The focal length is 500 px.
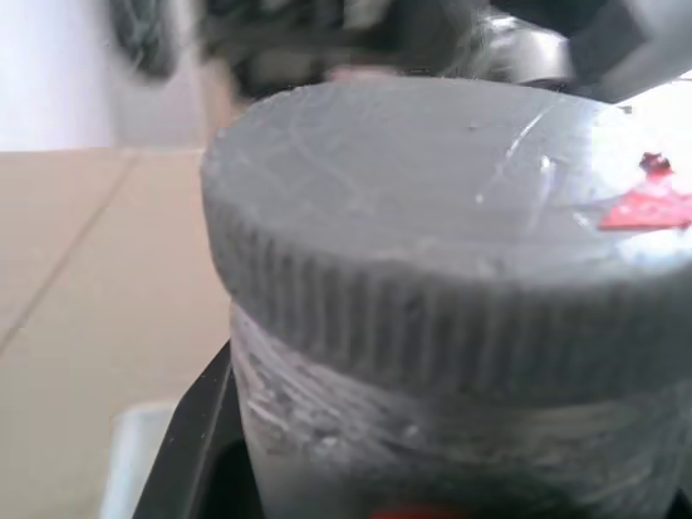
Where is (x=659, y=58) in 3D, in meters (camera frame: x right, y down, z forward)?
(0.172, -0.111, 0.269)

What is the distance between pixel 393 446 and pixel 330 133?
0.137 feet

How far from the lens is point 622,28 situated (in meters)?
0.270

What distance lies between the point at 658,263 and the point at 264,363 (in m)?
0.044

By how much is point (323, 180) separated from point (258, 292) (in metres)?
0.015

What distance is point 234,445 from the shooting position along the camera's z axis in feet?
0.212

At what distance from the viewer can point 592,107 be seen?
7.8 centimetres

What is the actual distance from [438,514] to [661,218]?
43 mm

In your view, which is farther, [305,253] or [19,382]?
[19,382]

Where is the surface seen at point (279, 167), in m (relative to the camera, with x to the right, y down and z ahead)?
(-0.008, -0.011, 0.061)

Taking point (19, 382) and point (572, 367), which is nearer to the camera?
point (572, 367)

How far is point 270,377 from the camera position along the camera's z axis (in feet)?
0.202

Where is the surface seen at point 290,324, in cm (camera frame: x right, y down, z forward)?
(-0.6, 0.7, 5.5)

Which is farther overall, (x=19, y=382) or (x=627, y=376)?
(x=19, y=382)

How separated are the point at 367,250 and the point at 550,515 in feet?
0.133

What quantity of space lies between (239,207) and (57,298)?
395 millimetres

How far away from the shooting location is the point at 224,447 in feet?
0.210

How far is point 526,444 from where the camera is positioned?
5.4 centimetres

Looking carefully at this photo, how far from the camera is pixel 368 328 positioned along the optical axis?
50 mm

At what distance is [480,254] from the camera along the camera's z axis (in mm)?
48

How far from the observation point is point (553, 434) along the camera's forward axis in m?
0.053
